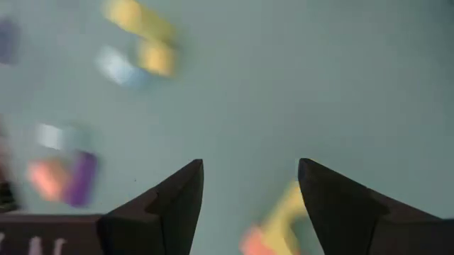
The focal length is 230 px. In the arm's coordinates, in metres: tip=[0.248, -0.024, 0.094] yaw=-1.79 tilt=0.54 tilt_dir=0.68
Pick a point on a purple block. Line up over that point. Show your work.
Purple block: pixel (86, 163)
Going straight down, the gripper lands at: (288, 147)
Offset right in the image ≈ -0.262 m
Offset up in the image ≈ -0.036 m
Image right, in the arm's axes = (cos(yaw), sin(yaw)) = (cos(-1.79), sin(-1.79)) = (-0.217, -0.976)
Image up, in the arm's axes = (-sin(yaw), cos(yaw)) = (0.976, -0.217)
Move = offset right × image right + offset up × image up = -0.262 × (-0.217, -0.976) + (-0.036) × (0.976, -0.217) = (0.022, 0.264) m
New position = tip + move = (0.248, -0.024) + (0.022, 0.264) = (0.270, 0.240) m
Length of the move = √(0.022² + 0.264²) = 0.265 m
Lined up already (within 0.02 m)? 0.265 ≥ 0.02, so no
